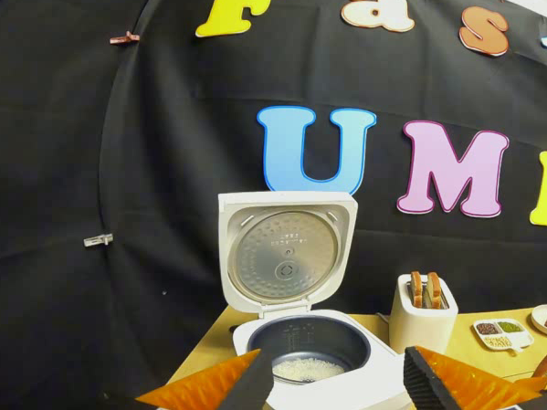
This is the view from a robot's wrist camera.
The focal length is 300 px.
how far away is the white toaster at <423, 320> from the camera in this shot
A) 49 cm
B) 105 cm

A

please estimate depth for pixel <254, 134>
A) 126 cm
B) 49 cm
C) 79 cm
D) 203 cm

C

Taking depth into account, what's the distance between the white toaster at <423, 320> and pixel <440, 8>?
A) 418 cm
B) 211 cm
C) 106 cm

C

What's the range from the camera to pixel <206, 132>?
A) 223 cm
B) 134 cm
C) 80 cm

C

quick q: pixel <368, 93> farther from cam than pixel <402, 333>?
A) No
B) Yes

B

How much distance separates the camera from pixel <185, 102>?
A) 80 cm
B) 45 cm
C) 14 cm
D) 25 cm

A

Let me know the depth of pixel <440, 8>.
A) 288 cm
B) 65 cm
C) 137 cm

B

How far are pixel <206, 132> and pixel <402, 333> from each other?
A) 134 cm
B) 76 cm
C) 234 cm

B

